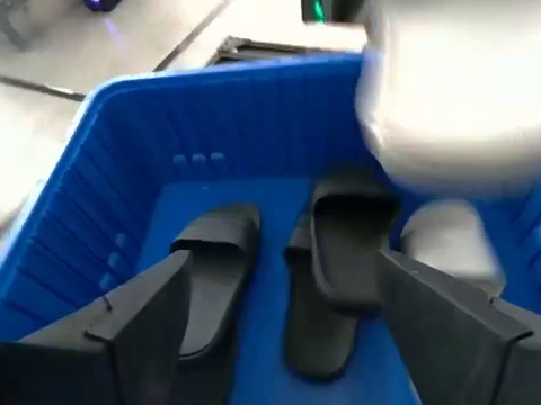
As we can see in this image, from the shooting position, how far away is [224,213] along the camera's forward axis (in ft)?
1.337

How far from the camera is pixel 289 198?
1.616ft

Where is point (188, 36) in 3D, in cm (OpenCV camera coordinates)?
(-60.3, -122.4, 267.0)

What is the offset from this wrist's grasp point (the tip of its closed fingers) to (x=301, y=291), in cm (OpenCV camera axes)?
(2.6, 7.4, 27.5)

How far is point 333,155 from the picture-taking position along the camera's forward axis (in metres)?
0.480

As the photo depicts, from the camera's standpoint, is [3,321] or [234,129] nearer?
[3,321]

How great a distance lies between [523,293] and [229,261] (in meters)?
0.315

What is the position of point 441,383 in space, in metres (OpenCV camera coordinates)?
(0.036, 0.039, 0.078)

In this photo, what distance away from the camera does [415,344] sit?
0.286ft

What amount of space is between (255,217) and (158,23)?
9.801 ft

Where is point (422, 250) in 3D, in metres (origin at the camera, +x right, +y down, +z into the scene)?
(0.165, 0.052, 0.404)

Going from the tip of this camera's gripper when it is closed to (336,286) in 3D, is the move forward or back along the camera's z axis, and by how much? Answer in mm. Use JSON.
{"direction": "forward", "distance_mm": 200}

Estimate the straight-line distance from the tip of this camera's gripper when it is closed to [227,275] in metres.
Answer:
0.265

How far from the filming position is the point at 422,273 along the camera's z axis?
88 mm

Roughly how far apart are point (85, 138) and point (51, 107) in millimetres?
2422

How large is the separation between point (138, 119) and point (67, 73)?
8.731 ft

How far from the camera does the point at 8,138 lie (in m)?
2.260

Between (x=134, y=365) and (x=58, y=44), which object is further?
(x=58, y=44)

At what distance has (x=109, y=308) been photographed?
6.7 centimetres

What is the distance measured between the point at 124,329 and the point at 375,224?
349mm

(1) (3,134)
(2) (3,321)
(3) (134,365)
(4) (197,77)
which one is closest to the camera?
(3) (134,365)

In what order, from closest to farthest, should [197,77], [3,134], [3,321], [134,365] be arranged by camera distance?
[134,365] → [3,321] → [197,77] → [3,134]

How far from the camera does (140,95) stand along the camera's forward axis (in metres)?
0.444

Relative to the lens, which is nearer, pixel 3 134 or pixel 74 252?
pixel 74 252

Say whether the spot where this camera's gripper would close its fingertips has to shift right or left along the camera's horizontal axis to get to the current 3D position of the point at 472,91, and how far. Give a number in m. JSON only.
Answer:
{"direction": "right", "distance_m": 0.132}

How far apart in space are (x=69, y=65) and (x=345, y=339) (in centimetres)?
304.4

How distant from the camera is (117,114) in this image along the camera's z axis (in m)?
0.455
